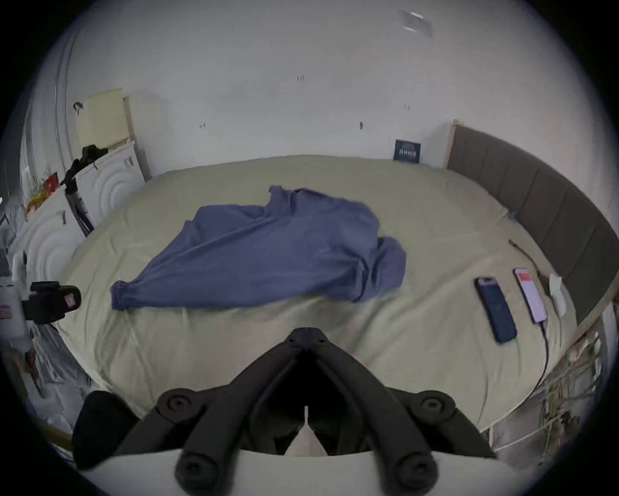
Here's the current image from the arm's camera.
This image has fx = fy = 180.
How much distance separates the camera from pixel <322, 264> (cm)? Approximately 30.6 centimetres.
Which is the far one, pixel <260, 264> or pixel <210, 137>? Pixel <210, 137>.
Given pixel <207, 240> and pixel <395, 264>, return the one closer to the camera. Pixel <395, 264>.
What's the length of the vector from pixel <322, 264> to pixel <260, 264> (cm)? Approximately 10.8 centimetres.
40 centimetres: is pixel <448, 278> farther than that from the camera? No.
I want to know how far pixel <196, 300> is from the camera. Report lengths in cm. Approximately 26.3 centimetres.
